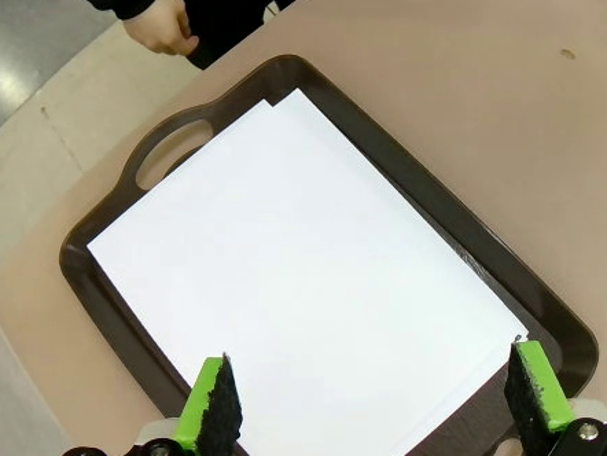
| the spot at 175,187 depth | 43.6 cm |
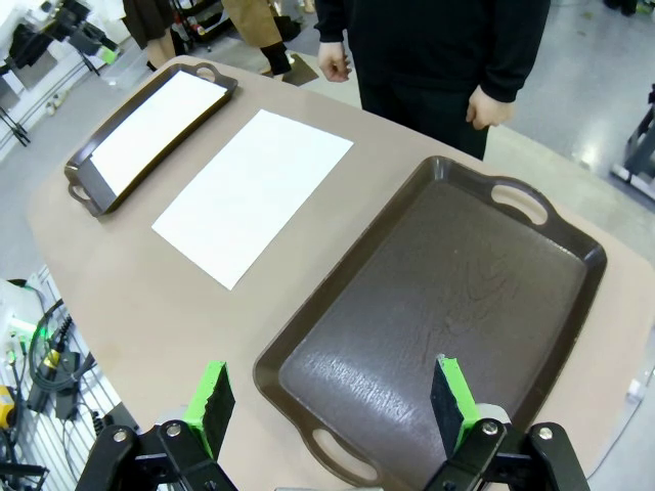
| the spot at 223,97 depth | 71.6 cm |
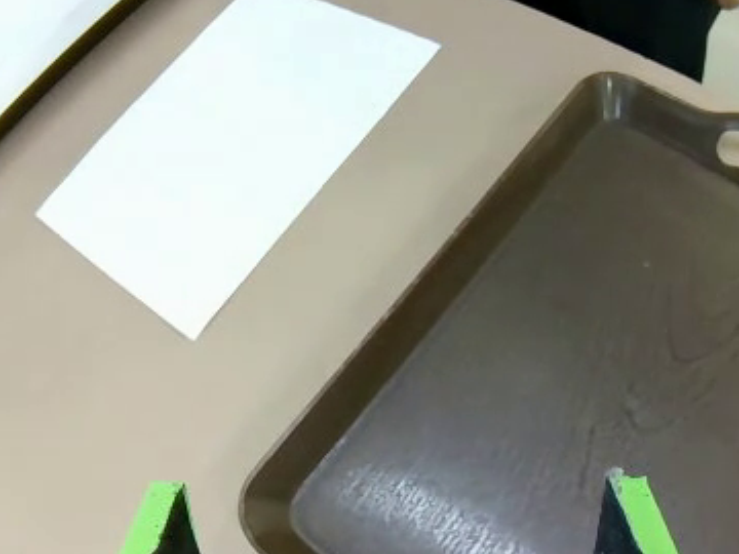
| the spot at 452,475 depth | 42.2 cm |
